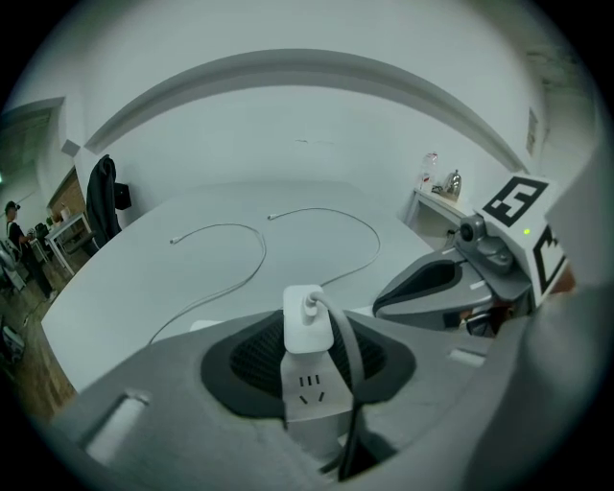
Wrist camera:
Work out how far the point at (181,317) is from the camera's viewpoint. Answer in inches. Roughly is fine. 6 in
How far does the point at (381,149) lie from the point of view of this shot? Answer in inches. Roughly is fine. 31 in
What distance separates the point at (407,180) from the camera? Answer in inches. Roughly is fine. 36 in
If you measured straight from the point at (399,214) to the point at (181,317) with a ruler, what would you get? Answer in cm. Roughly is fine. 135 cm
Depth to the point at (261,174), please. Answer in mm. 895 mm
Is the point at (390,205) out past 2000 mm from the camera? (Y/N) N
